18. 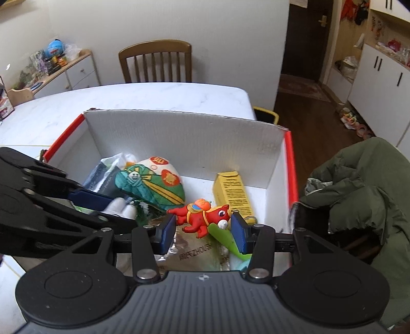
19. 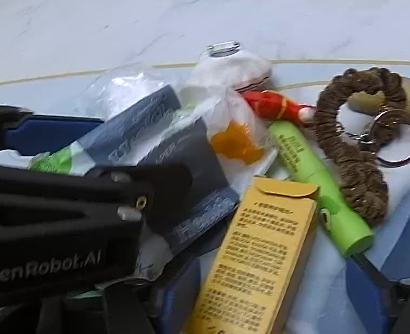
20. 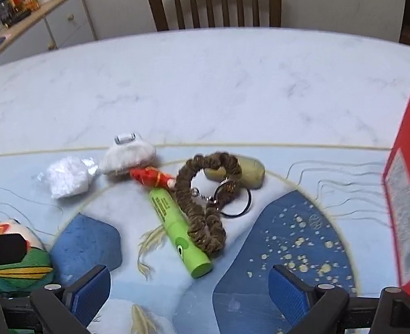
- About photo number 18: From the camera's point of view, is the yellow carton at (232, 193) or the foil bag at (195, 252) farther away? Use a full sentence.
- Checking the foil bag at (195, 252) against the yellow carton at (232, 193), the farther from the camera turns out to be the yellow carton.
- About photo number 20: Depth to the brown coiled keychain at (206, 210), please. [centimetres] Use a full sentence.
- The range from the camera to the brown coiled keychain at (206, 210) is 22.7 centimetres.
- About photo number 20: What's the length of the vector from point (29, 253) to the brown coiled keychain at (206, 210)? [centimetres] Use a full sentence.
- The distance separating point (29, 253) and the brown coiled keychain at (206, 210) is roughly 13.8 centimetres.
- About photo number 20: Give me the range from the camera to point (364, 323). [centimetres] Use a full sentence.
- The estimated depth of point (364, 323) from the camera is 8.1 centimetres.
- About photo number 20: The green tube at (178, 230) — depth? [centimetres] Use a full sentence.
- From the lens, the green tube at (178, 230) is about 21.9 centimetres away.
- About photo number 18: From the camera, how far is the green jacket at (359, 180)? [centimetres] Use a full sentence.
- The green jacket at (359, 180) is at a depth of 38.9 centimetres.
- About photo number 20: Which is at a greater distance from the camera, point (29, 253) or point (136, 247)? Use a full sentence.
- Comparing how far point (29, 253) and point (136, 247) are from the camera, the farther is point (136, 247).
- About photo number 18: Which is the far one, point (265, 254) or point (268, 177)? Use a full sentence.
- Of the two, point (265, 254) and point (268, 177), the farther is point (268, 177).
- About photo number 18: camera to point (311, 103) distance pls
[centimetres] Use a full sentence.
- Along the camera's viewing axis, point (311, 103) is 194.1 centimetres out.
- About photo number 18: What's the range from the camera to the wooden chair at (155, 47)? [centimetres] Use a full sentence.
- The wooden chair at (155, 47) lies at roughly 92.0 centimetres from the camera.
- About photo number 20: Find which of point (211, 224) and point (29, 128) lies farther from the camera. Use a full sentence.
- Between point (29, 128) and point (211, 224), the one that lies farther from the camera is point (29, 128).
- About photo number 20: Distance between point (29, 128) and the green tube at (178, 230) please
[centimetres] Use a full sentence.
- The 3D distance between point (29, 128) and the green tube at (178, 230) comes to 29.0 centimetres.
